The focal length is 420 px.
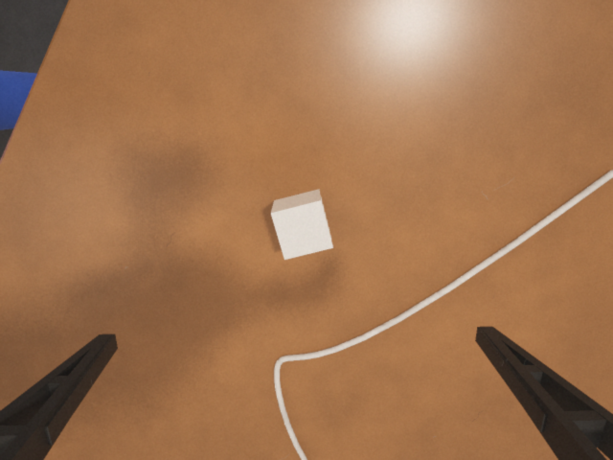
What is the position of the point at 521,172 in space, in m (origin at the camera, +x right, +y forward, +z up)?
(0.129, 0.250, 0.035)

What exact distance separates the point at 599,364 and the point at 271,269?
0.240m

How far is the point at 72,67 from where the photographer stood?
9.05 inches

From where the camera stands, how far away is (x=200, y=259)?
266 mm

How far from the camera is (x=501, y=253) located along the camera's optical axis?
0.263 metres

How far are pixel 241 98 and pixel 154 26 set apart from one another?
5.8cm

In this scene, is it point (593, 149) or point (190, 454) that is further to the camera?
point (190, 454)

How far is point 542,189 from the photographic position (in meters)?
0.254

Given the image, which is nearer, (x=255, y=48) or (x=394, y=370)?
(x=255, y=48)

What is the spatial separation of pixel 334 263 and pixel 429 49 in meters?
0.136

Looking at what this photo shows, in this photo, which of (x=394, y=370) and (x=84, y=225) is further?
(x=394, y=370)

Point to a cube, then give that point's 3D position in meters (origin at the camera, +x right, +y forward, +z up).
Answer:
(301,224), at (-0.003, 0.230, 0.003)

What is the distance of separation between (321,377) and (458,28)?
0.235m

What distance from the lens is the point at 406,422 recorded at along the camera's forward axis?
308 mm

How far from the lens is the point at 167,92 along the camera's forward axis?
23.4cm

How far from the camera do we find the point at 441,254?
266 millimetres

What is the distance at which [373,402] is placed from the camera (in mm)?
302

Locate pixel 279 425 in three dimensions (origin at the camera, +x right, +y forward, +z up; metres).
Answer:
(-0.020, 0.308, -0.145)
